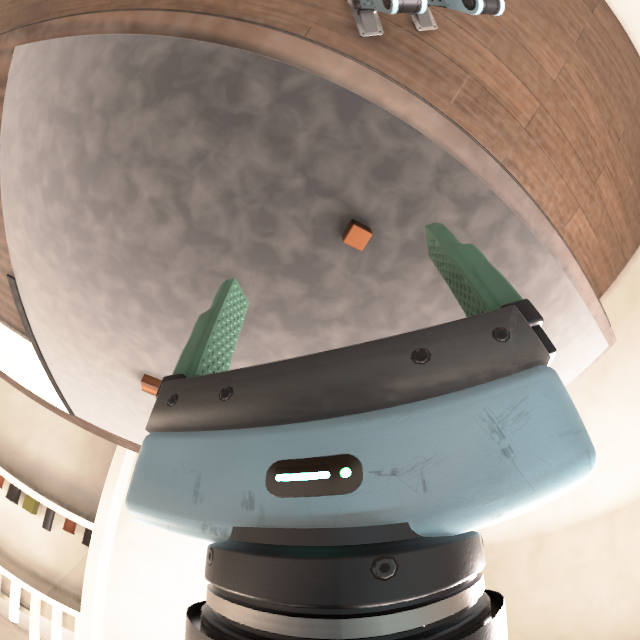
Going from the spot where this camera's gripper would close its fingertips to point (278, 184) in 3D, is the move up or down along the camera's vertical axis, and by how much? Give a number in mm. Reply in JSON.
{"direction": "up", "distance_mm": 139}

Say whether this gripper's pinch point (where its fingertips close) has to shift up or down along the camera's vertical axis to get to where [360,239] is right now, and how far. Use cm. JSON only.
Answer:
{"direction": "up", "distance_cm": 7.3}

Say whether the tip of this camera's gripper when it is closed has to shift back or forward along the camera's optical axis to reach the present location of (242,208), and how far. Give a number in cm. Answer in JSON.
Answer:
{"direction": "forward", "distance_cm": 18.0}

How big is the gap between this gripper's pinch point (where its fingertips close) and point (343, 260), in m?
0.242

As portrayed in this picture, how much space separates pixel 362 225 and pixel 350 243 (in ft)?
0.095

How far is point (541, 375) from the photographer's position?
42mm

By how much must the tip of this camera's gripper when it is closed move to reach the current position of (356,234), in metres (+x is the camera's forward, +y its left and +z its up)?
(0.185, -0.041, 0.078)

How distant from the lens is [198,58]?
0.191 m

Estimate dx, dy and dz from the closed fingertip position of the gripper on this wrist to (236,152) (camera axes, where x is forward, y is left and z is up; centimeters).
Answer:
(13.0, 10.8, 17.4)

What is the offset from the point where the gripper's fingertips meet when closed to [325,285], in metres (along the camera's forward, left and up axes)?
(0.263, -0.003, 0.021)

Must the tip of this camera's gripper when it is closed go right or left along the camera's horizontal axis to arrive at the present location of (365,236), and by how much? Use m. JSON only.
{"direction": "right", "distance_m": 0.053}

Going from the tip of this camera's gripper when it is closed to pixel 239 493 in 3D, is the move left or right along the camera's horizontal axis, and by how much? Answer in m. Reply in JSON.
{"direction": "left", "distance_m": 0.022}

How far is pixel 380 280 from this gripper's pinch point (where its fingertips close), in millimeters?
272

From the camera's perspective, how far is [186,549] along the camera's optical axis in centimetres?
174.7

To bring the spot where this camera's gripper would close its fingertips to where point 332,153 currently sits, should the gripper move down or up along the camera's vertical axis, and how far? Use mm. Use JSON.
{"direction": "up", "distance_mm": 168}

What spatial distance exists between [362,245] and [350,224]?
3.2 cm

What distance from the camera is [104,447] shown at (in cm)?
144.4

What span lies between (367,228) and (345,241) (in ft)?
0.113

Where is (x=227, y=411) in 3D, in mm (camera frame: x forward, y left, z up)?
(64, 23, -23)

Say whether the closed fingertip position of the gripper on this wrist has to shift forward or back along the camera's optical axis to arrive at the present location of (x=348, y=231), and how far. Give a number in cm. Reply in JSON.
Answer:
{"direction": "forward", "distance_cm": 18.4}
